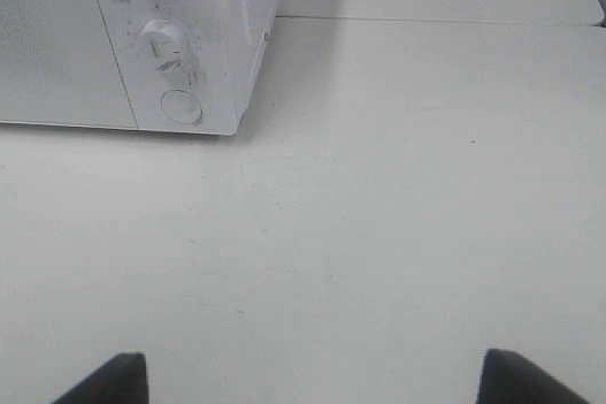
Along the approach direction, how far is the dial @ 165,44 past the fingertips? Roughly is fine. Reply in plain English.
Looking down the gripper's axis, the fingertips are behind the dial @ 165,44 by 0.37 m.
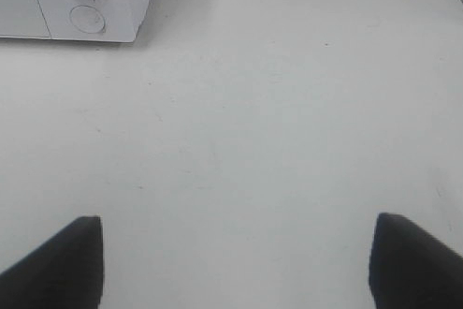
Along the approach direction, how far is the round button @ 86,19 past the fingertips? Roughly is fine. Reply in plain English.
Looking down the gripper's axis, the fingertips are behind the round button @ 86,19 by 0.41 m.
